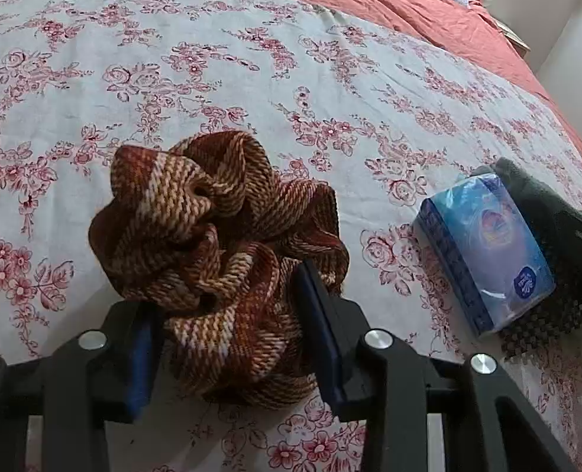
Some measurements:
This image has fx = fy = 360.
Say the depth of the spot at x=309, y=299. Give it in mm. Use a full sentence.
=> The camera sees the spot at x=309, y=299 at a depth of 97 mm.
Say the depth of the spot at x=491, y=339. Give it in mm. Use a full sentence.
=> The camera sees the spot at x=491, y=339 at a depth of 154 mm.
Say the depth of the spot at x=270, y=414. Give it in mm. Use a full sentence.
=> The camera sees the spot at x=270, y=414 at a depth of 111 mm.
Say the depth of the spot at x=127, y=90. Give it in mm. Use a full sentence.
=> The camera sees the spot at x=127, y=90 at a depth of 169 mm.
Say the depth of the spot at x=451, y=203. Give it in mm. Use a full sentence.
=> The camera sees the spot at x=451, y=203 at a depth of 164 mm.
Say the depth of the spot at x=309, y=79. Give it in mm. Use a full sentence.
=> The camera sees the spot at x=309, y=79 at a depth of 222 mm.
